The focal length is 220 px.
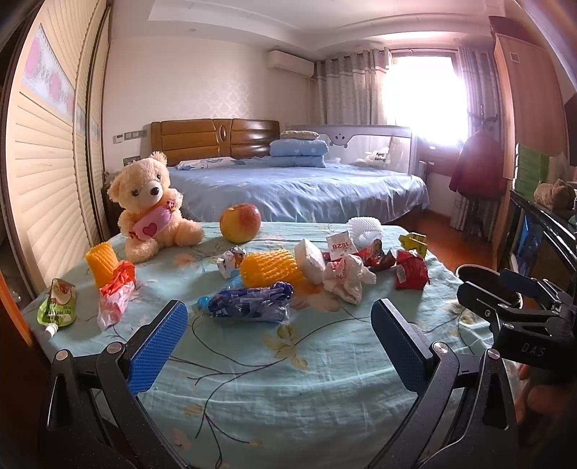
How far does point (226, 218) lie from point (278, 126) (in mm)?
2942

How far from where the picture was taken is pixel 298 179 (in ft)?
2.939

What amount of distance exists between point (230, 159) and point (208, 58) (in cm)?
149.1

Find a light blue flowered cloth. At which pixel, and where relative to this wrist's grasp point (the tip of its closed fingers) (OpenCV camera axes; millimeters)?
(288, 378), offset (11, 105, 59)

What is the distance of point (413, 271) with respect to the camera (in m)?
0.311

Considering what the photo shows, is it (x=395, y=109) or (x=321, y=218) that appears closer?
(x=321, y=218)

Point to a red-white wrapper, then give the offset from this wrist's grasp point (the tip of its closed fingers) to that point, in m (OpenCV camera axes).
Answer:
(115,296), offset (-0.229, 0.049, 0.116)

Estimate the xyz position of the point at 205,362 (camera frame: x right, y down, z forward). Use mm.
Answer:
(-78, 134, 204)

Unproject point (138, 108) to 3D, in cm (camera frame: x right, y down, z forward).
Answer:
(-153.1, -142.6, 180.0)

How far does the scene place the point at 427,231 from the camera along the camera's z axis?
1.855 metres

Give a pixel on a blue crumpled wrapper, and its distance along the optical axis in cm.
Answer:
(249,306), 24.7 cm

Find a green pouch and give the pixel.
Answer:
[57, 306]

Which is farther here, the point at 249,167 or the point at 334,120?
the point at 334,120

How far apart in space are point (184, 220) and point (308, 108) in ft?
11.598

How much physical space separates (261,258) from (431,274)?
31.8 cm

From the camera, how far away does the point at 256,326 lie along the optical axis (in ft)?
0.854

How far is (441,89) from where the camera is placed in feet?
5.516

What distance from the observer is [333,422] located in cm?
14.0

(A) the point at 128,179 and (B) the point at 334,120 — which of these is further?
(B) the point at 334,120

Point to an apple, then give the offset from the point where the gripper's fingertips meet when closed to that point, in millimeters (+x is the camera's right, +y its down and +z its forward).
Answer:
(240,224), offset (-77, -62, 333)

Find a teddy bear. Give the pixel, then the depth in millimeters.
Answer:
(151, 205), 386 millimeters

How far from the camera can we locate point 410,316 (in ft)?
0.845

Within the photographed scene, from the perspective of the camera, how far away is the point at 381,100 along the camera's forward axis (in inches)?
89.47
